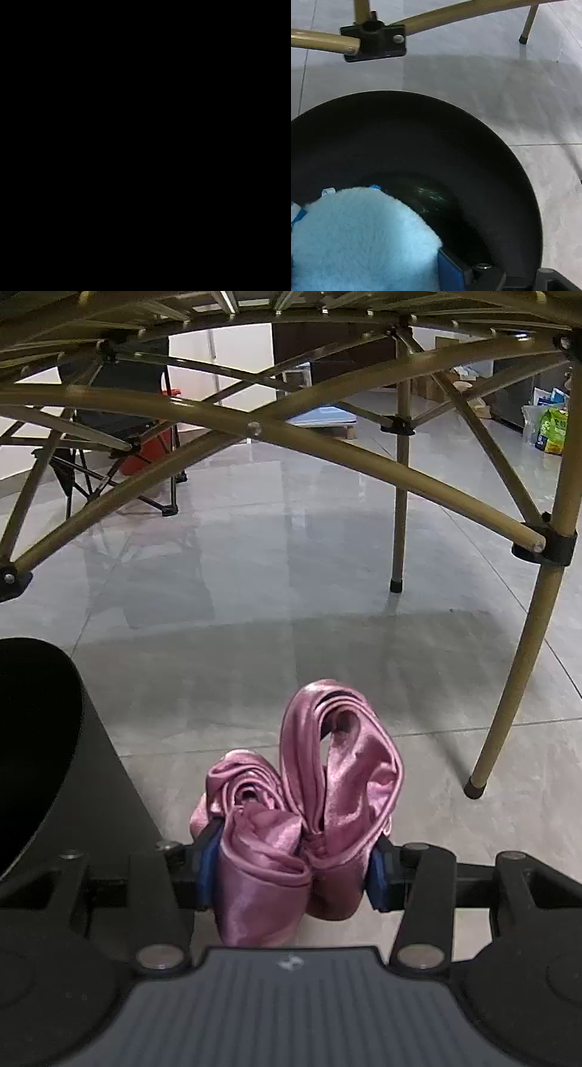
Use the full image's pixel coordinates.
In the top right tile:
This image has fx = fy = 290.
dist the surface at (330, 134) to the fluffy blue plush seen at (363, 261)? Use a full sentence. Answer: A straight line from the surface at (330, 134) to the fluffy blue plush seen at (363, 261) would be 13.3 cm long.
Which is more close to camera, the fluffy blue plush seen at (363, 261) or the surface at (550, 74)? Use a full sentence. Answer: In this photo, of the fluffy blue plush seen at (363, 261) and the surface at (550, 74), the one closer to the camera is the fluffy blue plush seen at (363, 261).
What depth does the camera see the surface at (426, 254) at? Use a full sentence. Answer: The distance between the lens and the surface at (426, 254) is 12.4 cm.
